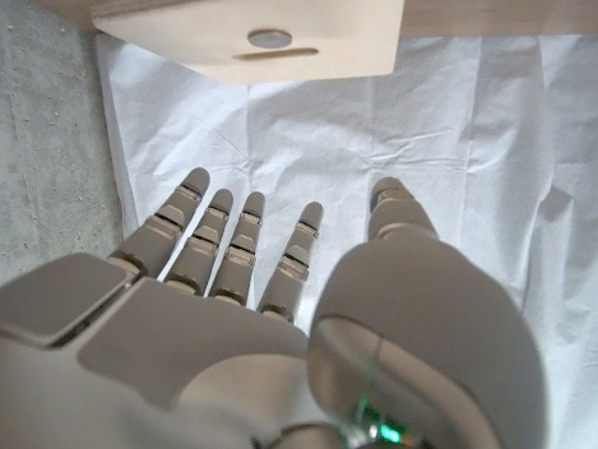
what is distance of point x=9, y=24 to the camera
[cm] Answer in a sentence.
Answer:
Seen from the camera, point x=9, y=24 lies at a depth of 32 cm.
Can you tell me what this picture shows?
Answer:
A grey robotic hand reaches over a creased white sheet toward a pale wooden piece with a round metallic disc and a slot in it.
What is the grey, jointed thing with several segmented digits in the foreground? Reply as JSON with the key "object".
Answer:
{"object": "robotic hand"}
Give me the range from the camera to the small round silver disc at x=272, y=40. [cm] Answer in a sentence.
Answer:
In this image, the depth of the small round silver disc at x=272, y=40 is roughly 16 cm.
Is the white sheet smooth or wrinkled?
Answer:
The white sheet is wrinkled, with visible creases and folds.
